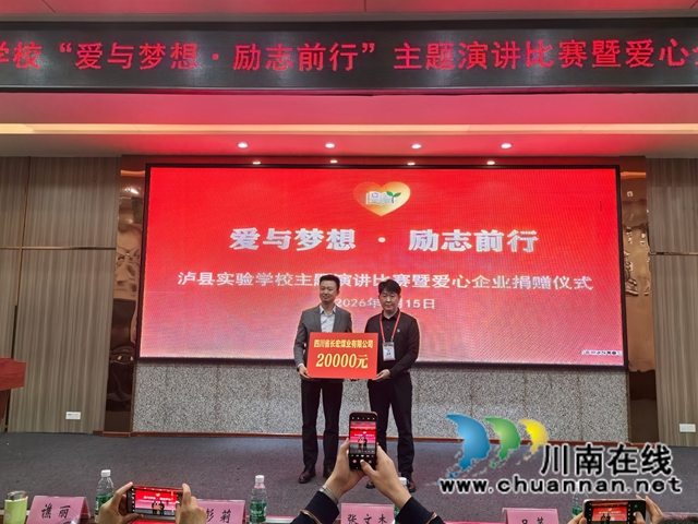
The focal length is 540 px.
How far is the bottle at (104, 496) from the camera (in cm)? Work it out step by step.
Opposite edges: (103, 469), (96, 519)
Actual span ≈ 19.1 cm
Apparent span = √((103 - 96)² + (519 - 469)²) = 50 px
Distance from the camera = focal length · actual span / apparent span = 540 · 19.1 / 50 = 206.3 cm
